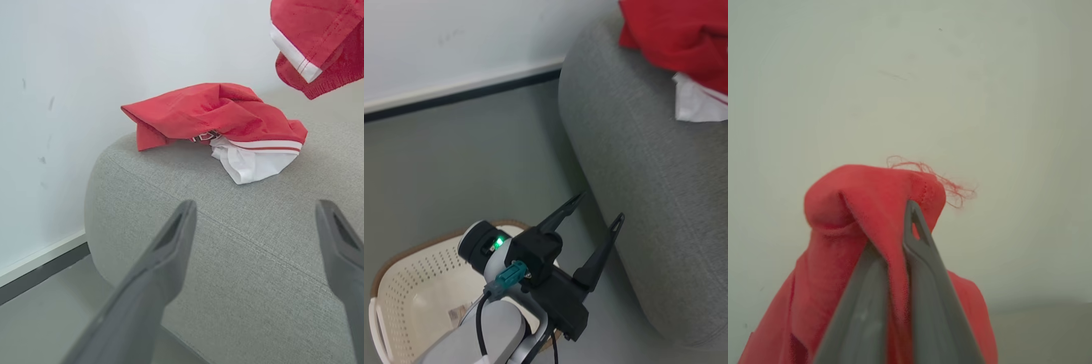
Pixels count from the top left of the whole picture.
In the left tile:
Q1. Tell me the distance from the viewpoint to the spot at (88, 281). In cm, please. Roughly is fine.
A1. 64 centimeters, roughly.

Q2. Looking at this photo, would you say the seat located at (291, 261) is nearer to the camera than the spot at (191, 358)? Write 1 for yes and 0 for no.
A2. 1

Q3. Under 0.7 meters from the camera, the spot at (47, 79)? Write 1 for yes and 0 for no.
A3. 1

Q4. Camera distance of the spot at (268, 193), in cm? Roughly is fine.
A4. Around 36 centimeters.

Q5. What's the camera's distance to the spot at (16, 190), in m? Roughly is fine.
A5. Its depth is about 0.55 meters.

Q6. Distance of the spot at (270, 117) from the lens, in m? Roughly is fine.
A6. The depth is 0.40 meters.

